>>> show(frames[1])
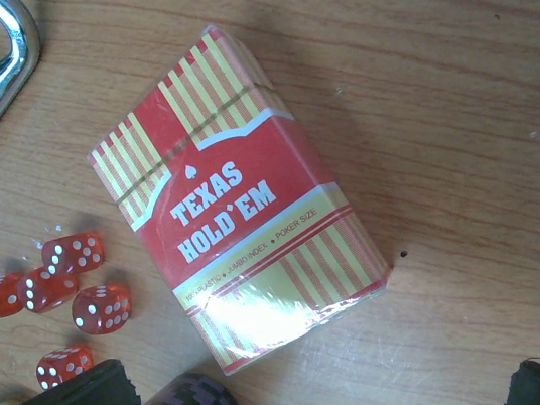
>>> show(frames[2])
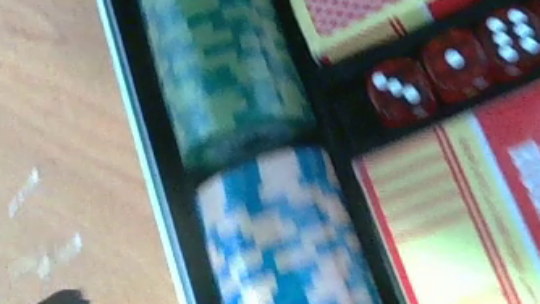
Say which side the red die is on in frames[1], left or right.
Left
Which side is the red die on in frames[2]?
Right
